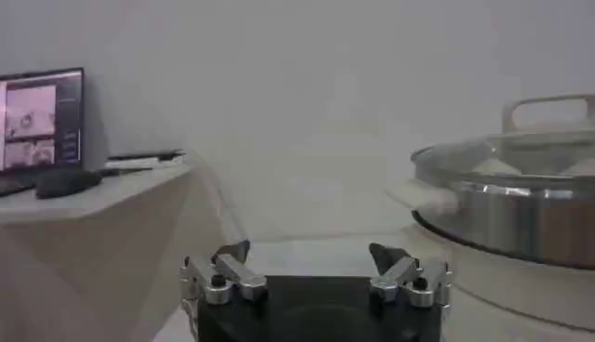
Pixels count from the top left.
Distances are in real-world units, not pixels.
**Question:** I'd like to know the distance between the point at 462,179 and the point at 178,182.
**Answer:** Approximately 646 millimetres

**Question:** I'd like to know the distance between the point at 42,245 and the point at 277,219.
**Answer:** Approximately 645 millimetres

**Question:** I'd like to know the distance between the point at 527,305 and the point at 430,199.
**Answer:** Approximately 121 millimetres

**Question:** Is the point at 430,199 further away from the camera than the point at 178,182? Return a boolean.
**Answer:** False

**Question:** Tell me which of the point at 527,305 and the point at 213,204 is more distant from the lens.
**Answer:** The point at 213,204

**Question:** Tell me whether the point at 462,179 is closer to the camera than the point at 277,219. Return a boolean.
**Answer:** True

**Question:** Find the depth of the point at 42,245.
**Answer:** Approximately 816 millimetres

